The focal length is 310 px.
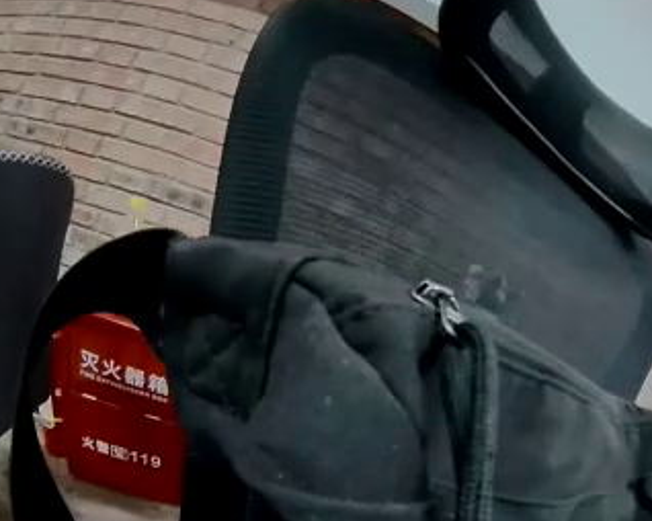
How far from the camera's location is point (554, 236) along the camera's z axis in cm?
24.1

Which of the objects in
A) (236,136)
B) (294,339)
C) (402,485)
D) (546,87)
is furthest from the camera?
(546,87)

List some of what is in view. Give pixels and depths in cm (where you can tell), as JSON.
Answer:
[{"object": "black mesh office chair", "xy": [394, 144]}, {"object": "red box", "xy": [115, 415], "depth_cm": 62.5}, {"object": "dark grey fabric bag", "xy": [394, 423], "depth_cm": 7.1}]

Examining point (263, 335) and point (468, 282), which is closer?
point (263, 335)

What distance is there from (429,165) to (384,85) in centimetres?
6.4

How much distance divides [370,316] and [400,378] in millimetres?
21

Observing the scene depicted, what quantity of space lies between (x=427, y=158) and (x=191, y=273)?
0.180 m

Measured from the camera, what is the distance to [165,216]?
0.779 metres

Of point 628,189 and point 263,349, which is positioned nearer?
point 263,349

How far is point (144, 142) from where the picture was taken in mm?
760

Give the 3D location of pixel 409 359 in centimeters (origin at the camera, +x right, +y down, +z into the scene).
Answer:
(2.4, 2.8, 8.5)

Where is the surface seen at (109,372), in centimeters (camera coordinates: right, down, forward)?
(-48.6, 21.0, 61.2)

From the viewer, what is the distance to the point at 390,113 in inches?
8.55

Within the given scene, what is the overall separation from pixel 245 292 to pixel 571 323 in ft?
0.957

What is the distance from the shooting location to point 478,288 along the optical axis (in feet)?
0.747

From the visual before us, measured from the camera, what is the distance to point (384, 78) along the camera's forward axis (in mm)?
214

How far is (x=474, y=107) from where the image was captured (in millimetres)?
229

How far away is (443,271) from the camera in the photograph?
0.224 meters
